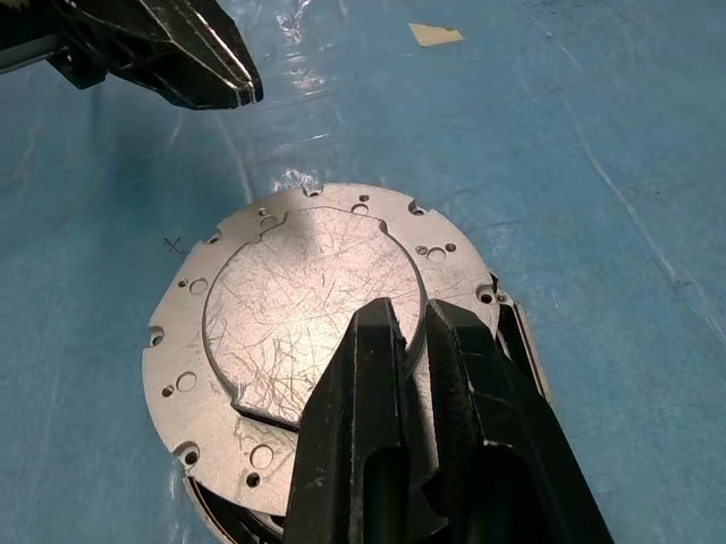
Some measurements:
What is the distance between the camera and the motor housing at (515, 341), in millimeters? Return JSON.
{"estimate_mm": 115}
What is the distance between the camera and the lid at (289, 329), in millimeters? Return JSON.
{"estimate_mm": 110}
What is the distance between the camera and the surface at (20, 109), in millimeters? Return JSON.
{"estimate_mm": 253}
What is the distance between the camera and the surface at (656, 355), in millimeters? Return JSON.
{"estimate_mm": 140}
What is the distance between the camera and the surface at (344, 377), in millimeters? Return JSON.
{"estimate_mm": 73}
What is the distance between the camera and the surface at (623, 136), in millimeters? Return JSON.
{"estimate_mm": 197}
